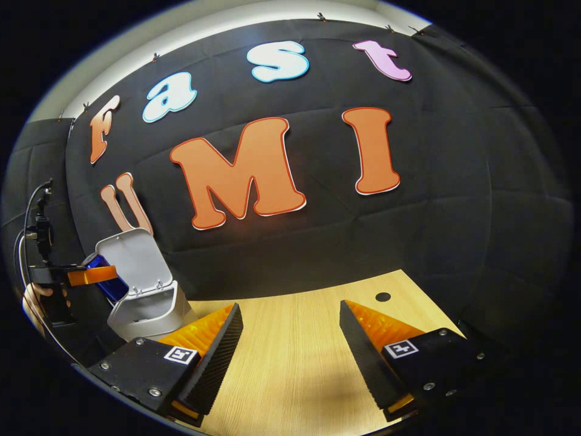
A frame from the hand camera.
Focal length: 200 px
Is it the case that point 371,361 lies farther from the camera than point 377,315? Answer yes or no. No
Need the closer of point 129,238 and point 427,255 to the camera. Point 129,238
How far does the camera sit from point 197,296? 0.599 metres
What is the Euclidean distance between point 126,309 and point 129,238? 0.241 metres
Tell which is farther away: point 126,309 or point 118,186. Point 118,186
